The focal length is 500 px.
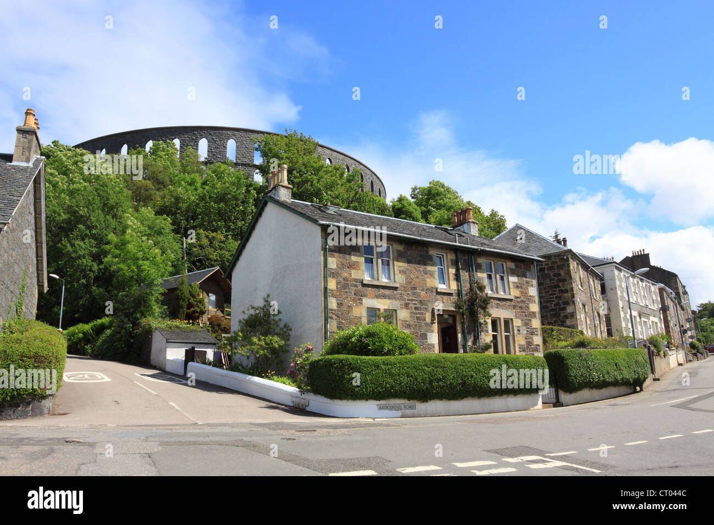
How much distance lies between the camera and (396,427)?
1241 centimetres

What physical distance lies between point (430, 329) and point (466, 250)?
4.41 meters

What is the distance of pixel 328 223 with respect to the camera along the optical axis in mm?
18984

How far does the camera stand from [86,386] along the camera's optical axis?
60.4 feet

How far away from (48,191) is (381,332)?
142 ft

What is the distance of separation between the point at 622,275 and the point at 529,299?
22.1 metres

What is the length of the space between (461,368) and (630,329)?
31.3 meters

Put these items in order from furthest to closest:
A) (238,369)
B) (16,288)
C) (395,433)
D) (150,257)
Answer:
(150,257), (238,369), (16,288), (395,433)

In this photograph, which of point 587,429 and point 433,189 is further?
point 433,189

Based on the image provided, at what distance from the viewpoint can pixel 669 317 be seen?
2195 inches

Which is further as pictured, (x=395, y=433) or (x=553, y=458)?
(x=395, y=433)

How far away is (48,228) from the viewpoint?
136 feet

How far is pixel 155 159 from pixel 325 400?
184 ft

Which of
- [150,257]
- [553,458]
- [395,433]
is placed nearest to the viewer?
[553,458]

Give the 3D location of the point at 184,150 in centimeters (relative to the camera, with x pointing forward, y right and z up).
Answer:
(6969, -2385, 1556)

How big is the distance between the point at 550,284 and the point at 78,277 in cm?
3468

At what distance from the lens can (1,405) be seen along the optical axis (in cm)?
1201

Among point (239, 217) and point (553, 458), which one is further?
point (239, 217)

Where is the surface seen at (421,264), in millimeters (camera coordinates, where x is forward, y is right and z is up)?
(21562, 2766, -82)

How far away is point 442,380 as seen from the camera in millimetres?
16453

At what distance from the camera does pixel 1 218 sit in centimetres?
1402

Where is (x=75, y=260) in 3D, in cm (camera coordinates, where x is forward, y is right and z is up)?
(3872, -2166, 15)
